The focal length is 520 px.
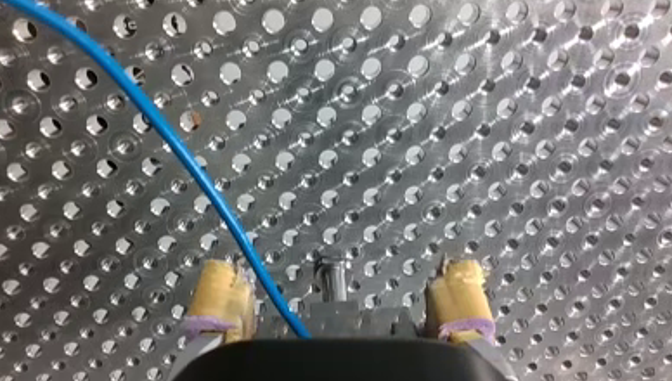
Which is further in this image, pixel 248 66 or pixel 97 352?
pixel 97 352

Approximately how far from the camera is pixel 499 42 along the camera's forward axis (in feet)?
0.73

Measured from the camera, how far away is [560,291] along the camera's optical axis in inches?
10.82

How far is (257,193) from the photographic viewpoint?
9.59 inches

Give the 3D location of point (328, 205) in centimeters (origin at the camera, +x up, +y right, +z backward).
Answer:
(-0.7, -0.4, -24.9)

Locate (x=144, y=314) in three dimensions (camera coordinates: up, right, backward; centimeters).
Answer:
(-6.4, -9.9, -26.8)

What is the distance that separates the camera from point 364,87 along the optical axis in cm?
22.6

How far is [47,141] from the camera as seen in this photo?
22.9 cm

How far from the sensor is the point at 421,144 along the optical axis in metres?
0.24

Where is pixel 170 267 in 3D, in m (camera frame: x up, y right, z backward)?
(-0.038, -0.082, -0.257)

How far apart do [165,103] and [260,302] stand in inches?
4.28

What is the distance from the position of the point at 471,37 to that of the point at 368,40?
0.142 ft

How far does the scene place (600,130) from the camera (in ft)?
0.79

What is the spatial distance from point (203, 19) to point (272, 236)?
10.2 cm

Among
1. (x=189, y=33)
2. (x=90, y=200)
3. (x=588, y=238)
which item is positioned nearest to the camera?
(x=189, y=33)

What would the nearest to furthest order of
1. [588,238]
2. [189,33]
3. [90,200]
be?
[189,33], [90,200], [588,238]

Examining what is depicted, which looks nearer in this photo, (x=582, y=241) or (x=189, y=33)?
(x=189, y=33)

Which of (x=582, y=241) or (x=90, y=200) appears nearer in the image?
(x=90, y=200)

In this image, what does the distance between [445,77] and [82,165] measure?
0.17 meters

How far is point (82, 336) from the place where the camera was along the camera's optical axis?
0.27 meters

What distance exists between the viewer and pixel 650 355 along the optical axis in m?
0.29

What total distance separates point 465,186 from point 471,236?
0.03 m
